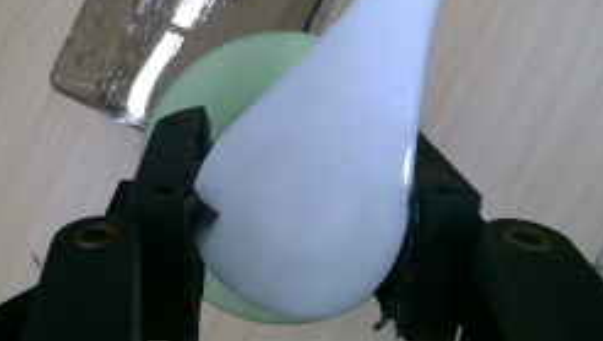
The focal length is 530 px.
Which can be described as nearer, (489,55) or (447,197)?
(447,197)

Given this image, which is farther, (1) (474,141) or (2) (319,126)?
(1) (474,141)

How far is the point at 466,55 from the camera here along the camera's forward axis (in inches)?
16.44

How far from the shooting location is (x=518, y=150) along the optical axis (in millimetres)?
419

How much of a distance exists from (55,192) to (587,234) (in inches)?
16.46

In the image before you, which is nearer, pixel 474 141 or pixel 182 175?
pixel 182 175

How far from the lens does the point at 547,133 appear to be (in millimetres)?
417

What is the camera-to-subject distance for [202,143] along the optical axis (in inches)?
4.48

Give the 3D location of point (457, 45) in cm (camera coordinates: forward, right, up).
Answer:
(41.8, 11.7, 9.6)

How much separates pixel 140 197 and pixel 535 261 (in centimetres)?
5.6

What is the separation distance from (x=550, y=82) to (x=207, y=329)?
32.5cm

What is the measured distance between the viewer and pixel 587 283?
73 millimetres

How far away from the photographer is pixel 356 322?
0.43 m

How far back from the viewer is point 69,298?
61 millimetres

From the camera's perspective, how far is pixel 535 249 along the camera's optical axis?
0.08 metres

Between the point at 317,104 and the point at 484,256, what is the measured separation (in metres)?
0.03

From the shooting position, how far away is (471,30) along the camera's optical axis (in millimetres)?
417

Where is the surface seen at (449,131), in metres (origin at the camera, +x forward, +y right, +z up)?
(0.420, 0.111, 0.031)

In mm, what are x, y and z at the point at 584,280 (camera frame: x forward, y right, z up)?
(73, 35, -14)

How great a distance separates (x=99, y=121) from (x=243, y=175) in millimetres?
384

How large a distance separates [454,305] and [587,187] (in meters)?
0.37
